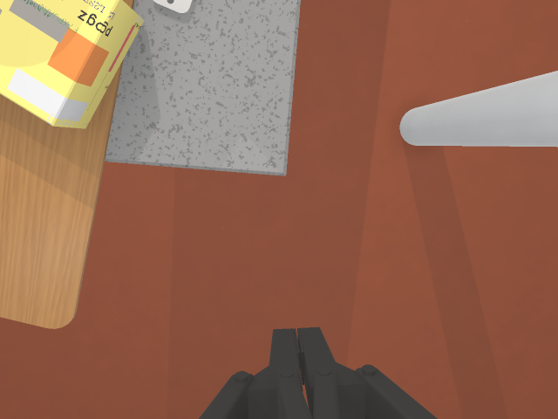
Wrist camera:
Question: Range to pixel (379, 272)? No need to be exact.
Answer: Approximately 977mm.

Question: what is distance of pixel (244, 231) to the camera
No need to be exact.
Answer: Approximately 956mm.

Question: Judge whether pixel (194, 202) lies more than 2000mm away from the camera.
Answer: Nope.

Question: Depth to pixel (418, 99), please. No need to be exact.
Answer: Approximately 904mm.

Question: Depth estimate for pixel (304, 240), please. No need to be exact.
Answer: Approximately 961mm.

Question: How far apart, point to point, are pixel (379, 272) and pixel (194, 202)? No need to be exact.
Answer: Approximately 504mm.

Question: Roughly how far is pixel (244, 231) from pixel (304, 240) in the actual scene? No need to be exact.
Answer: Approximately 154mm.

